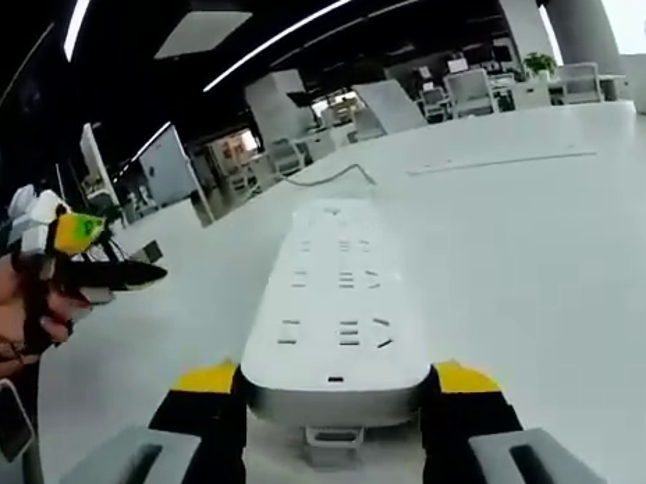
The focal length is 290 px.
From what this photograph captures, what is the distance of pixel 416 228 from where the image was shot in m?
0.267

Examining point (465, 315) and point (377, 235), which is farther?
point (377, 235)

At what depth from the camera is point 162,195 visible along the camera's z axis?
2.535m

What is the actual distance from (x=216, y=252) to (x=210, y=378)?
0.366 meters

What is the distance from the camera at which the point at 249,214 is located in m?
0.579

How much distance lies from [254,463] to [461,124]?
0.881m

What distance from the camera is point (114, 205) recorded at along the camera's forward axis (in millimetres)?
2586

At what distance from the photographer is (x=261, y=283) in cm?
28.2

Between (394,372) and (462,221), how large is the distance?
0.193 metres

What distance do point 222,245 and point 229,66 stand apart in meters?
5.146

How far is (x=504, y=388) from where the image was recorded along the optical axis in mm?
97

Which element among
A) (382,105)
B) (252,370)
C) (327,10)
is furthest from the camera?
(327,10)

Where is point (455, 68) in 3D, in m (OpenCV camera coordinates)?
(2.421, -3.192, 4.304)

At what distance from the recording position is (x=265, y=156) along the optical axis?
407.5 cm

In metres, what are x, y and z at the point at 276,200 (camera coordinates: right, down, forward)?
(-0.098, -0.085, 0.604)

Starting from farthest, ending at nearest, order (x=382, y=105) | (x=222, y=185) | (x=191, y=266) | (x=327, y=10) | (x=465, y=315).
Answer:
(x=222, y=185) > (x=327, y=10) > (x=382, y=105) > (x=191, y=266) > (x=465, y=315)

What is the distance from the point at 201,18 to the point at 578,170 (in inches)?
135.23

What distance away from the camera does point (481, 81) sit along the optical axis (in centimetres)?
223.9

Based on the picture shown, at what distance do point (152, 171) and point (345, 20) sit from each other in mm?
4264

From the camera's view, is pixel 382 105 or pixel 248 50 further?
pixel 248 50

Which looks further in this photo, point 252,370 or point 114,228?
point 114,228

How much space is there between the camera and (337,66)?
506.5 cm

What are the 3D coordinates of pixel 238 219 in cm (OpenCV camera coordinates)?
(-17.1, -4.6, 57.8)
